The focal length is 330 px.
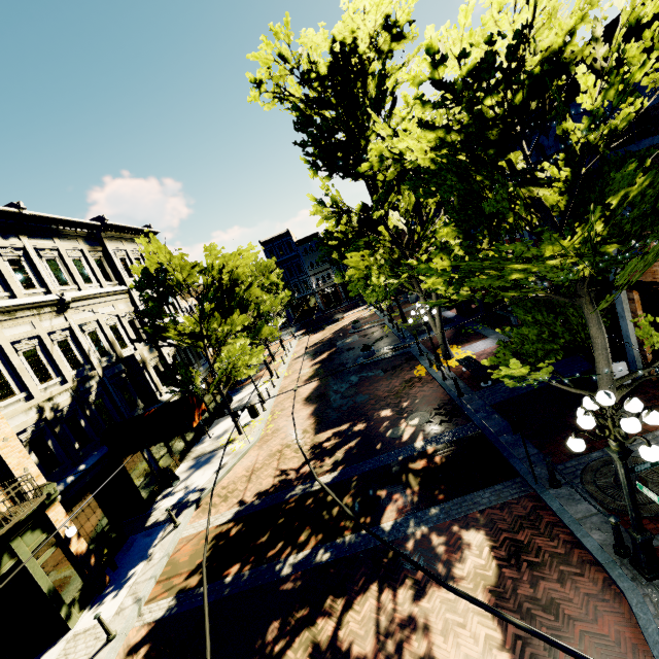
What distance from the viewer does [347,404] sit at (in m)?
17.8

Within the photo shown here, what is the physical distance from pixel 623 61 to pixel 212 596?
1434 cm

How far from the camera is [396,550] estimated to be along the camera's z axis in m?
2.65

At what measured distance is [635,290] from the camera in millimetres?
9789

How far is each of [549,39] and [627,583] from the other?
944cm

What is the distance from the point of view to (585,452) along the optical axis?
350 inches

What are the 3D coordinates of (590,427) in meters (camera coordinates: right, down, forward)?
(4.20, 1.58, 5.30)

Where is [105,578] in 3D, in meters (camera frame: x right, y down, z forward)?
(-7.75, 8.60, 11.40)

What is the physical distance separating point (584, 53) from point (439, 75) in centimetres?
232

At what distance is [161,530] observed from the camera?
13203 millimetres

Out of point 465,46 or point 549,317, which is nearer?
point 465,46

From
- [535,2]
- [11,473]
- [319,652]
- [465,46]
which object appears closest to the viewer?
[535,2]

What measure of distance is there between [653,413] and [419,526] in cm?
601

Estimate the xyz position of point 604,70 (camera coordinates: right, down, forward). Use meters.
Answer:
(4.06, -3.81, 4.85)

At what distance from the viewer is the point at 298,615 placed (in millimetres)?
7879

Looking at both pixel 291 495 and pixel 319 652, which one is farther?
pixel 291 495

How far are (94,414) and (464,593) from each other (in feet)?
54.2

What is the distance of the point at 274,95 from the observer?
51.3ft

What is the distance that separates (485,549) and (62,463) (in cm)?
1439

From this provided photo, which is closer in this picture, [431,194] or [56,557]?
[431,194]

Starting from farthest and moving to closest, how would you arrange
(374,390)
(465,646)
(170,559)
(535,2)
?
1. (374,390)
2. (170,559)
3. (465,646)
4. (535,2)

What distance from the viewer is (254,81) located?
15438 mm

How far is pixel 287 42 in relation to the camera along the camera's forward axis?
45.8 feet
